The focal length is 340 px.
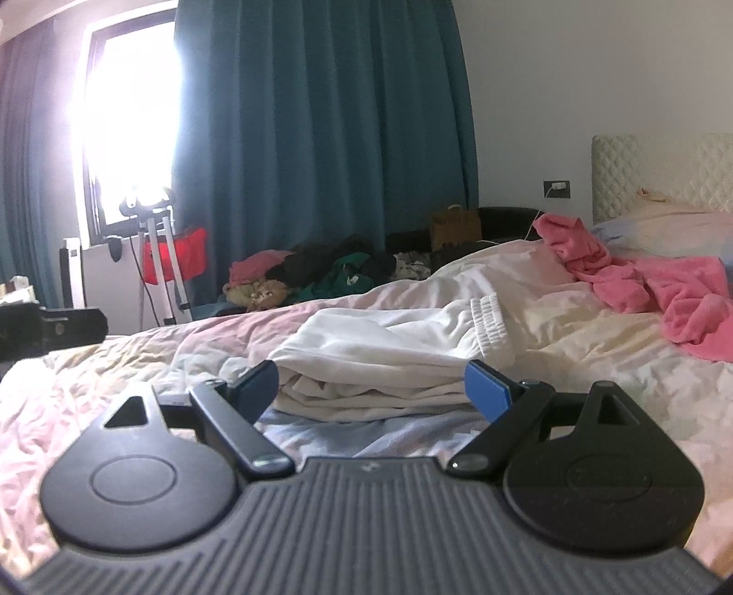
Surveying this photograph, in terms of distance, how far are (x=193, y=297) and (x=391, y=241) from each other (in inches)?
41.90

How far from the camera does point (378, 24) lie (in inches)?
61.82

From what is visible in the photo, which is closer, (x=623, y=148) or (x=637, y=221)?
(x=637, y=221)

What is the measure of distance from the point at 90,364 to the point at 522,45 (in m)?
2.244

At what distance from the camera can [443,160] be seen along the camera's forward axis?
1908mm

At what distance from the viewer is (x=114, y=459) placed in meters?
0.046

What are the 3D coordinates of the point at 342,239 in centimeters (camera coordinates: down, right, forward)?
(-24.6, -15.8, 175.8)

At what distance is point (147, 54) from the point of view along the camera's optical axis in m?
1.288

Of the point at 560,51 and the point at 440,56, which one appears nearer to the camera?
the point at 560,51

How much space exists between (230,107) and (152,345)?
4.396ft

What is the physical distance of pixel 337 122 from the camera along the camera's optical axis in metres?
1.632

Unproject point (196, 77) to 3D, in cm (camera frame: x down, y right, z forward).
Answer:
(-107.0, -90.2, 132.8)

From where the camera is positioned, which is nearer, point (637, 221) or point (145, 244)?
point (637, 221)

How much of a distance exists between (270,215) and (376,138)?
70.3 cm

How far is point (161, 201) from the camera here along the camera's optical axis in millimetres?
1149

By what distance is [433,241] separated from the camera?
1760 mm

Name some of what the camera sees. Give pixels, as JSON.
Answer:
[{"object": "quilted headboard", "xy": [664, 170]}]

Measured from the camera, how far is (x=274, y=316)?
703 millimetres
